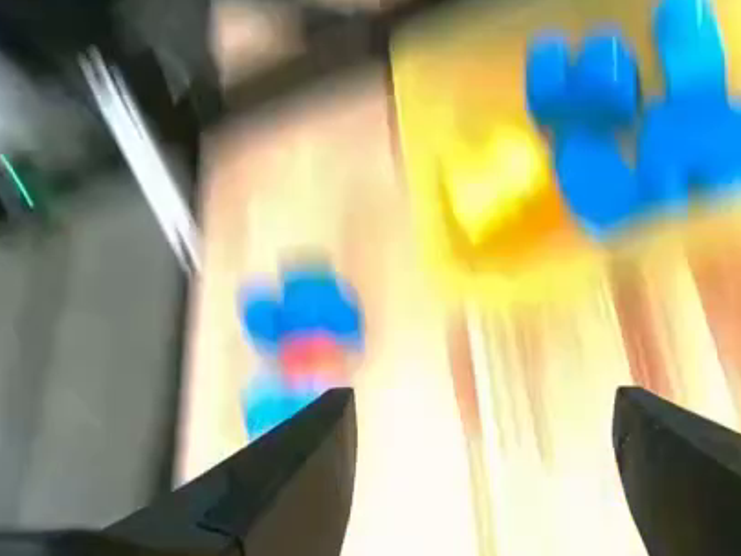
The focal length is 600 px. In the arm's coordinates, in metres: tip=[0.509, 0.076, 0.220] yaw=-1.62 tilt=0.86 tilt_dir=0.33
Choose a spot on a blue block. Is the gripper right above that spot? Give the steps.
Blue block: pixel (703, 145)
Going straight down, the gripper lands at: (634, 517)
Error right in the image ≈ 0.062 m
Error up in the image ≈ 0.176 m
Image right, in the arm's axes = (cos(yaw), sin(yaw)) = (cos(-1.62), sin(-1.62)) = (-0.049, -0.999)
Image up, in the arm's axes = (-sin(yaw), cos(yaw)) = (0.999, -0.049)
Move = error right × image right + error up × image up = 0.062 × (-0.049, -0.999) + 0.176 × (0.999, -0.049) = (0.173, -0.071) m
Goal = tip + move = (0.509, 0.076) + (0.173, -0.071) = (0.682, 0.005) m
Distance to move = √(0.173² + (-0.071)²) = 0.187 m
Lined up (within 0.02 m)? 0.187 ≥ 0.02, so no
